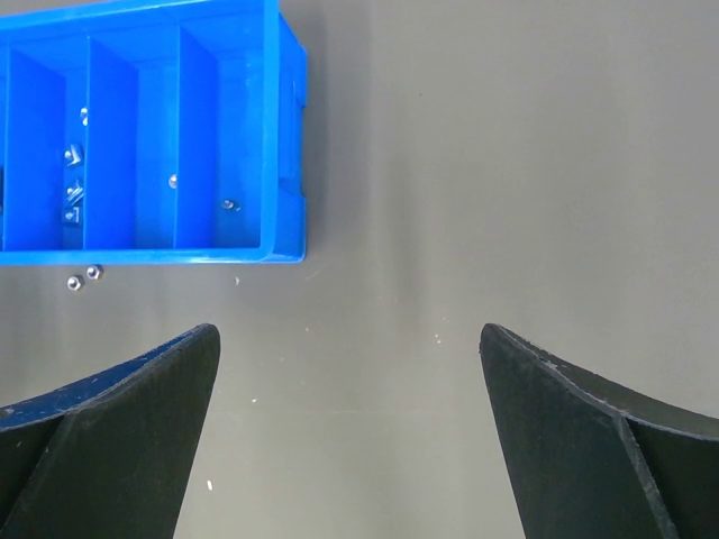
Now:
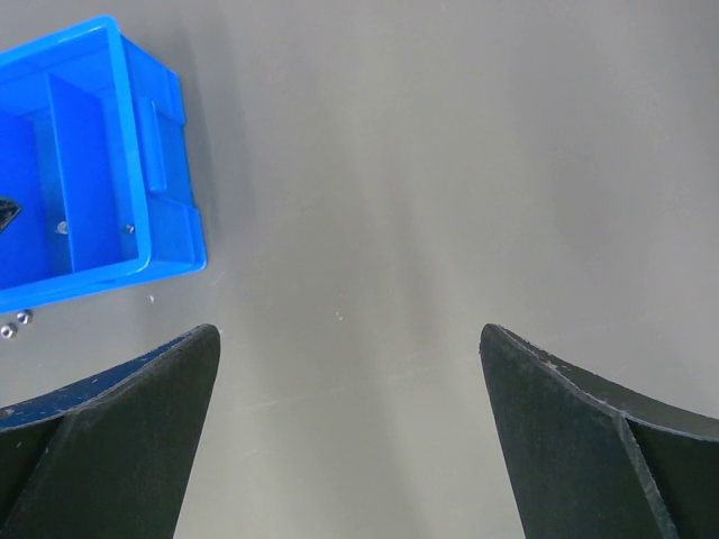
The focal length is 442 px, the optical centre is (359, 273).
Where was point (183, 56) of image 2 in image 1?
[316, 33]
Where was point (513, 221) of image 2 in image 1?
[640, 280]
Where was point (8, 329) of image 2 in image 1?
[76, 281]
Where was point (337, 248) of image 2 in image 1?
[448, 269]
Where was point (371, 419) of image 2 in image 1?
[450, 448]
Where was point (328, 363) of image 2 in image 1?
[416, 383]
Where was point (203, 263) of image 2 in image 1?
[302, 256]
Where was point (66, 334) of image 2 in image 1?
[138, 297]
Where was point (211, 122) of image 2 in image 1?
[335, 110]
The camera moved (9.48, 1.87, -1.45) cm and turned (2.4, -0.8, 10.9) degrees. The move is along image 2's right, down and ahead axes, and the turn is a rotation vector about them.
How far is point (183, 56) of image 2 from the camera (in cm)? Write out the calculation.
Same point in image 1: (316, 33)
Lens distortion: small
Without the rotation = (316, 33) rotated by (-2.4, 0.8, -10.9) degrees = (281, 68)
Parallax in x = 281 - 183 = 98 px
Pixels from centre = 281 - 359 = -78 px
Depth = (focal length · move right - pixels from centre · move ahead) / parallax = (442 · 9.48 - (-78) · (-1.45)) / 98 = (4190.16 - 113.1) / 98 = 4077.06 / 98 = 41.6 cm
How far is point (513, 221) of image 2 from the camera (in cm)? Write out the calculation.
Same point in image 1: (640, 280)
Lens distortion: small
Without the rotation = (640, 280) rotated by (-2.4, 0.8, -10.9) degrees = (646, 244)
Parallax in x = 646 - 513 = 133 px
Pixels from centre = 646 - 359 = 287 px
Depth = (focal length · move right - pixels from centre · move ahead) / parallax = (442 · 9.48 - 287 · (-1.45)) / 133 = (4190.16 - (-416.15)) / 133 = 4606.31 / 133 = 34.6 cm
